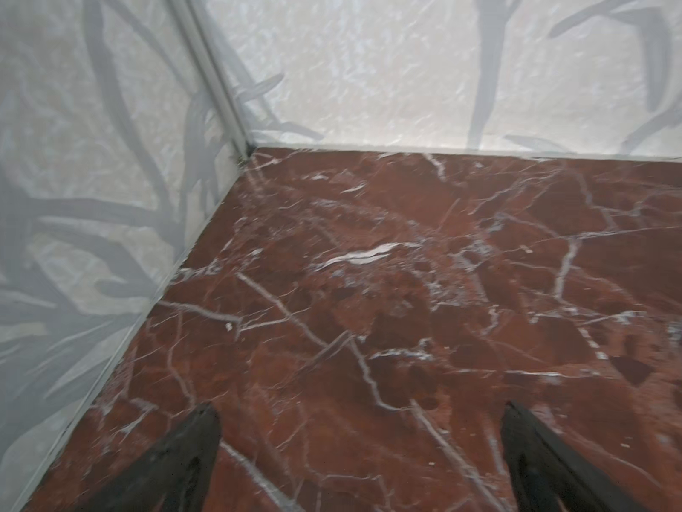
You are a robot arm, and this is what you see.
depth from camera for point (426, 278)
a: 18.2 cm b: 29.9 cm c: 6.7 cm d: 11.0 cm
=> b: 29.9 cm
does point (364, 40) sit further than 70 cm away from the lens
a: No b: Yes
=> a: No
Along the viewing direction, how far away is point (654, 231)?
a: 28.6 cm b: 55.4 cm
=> a: 28.6 cm
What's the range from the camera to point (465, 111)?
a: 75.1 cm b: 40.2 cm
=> b: 40.2 cm
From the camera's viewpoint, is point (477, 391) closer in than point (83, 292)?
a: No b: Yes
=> b: Yes
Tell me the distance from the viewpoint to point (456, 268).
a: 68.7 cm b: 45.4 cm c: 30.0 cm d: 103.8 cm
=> c: 30.0 cm
